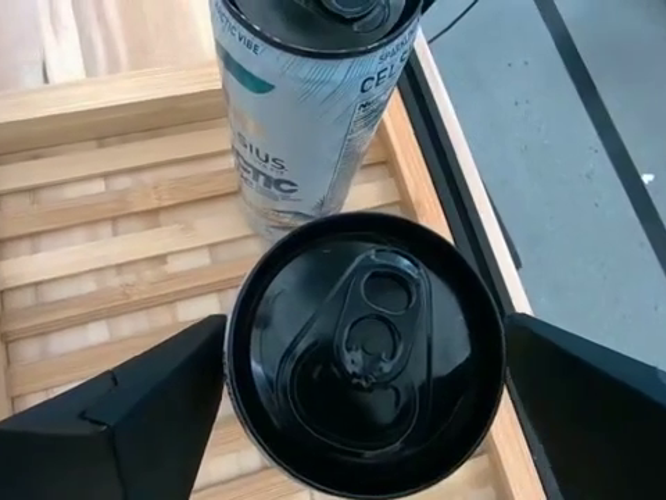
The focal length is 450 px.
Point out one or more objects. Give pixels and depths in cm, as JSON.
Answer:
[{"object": "black-topped can", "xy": [365, 364], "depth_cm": 9.5}]

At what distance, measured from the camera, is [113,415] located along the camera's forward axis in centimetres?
6.1

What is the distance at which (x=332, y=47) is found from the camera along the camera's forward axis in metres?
0.111

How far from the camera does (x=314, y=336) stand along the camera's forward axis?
0.099 meters

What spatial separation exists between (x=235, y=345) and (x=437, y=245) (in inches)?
2.03

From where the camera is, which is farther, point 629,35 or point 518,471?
point 629,35

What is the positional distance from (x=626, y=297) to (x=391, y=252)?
1.319 m

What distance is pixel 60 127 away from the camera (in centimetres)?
24.0

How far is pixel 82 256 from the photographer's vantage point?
238 millimetres

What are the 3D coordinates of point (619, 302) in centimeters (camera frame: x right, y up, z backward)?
(74.4, -13.5, -117.1)

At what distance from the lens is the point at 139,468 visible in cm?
6.6

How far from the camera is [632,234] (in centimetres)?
123.5

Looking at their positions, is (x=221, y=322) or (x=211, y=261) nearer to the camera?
(x=221, y=322)

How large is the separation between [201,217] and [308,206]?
0.291 ft

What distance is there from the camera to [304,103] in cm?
12.3

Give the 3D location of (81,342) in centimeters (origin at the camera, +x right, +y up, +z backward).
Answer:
(-12.8, -4.7, -22.7)

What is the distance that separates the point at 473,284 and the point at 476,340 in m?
0.013

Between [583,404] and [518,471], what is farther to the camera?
[518,471]
